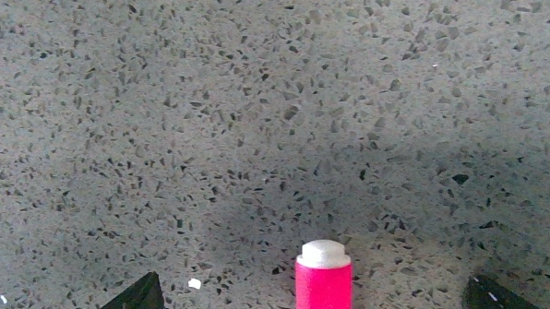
- Which horizontal and vertical shift centers the end effector on the pink pen at (323, 265)? Answer in cm.
- Right by 0 cm, then up by 1 cm
- What's the z-distance of the pink pen at (323, 265) from the camera?
A: 9 cm B: 16 cm C: 28 cm
- A: 9 cm
